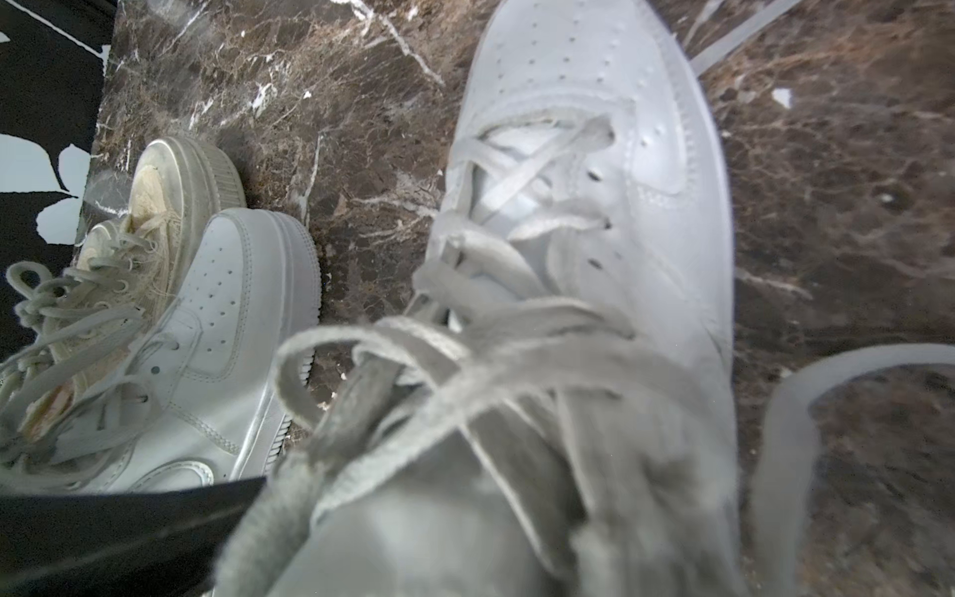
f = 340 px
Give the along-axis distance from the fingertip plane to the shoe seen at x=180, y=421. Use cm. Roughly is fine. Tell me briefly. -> 6 centimeters forward.
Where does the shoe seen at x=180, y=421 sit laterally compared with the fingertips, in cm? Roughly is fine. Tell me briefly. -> From here, 15 centimeters to the left.
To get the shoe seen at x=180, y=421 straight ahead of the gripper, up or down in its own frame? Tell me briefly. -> Move the gripper down.
